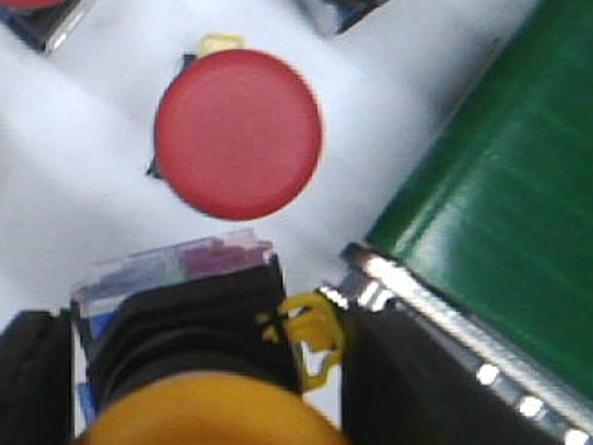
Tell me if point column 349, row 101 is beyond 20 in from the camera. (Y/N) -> N
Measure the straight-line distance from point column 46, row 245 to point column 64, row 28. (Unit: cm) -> Approximately 6.6 cm.
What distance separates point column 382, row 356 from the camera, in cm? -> 11.1 cm from the camera.
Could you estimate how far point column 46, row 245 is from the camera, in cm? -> Its depth is about 26.4 cm.
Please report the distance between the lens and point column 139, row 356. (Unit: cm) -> The depth is 12.1 cm.
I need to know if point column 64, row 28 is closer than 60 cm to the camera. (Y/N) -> Y
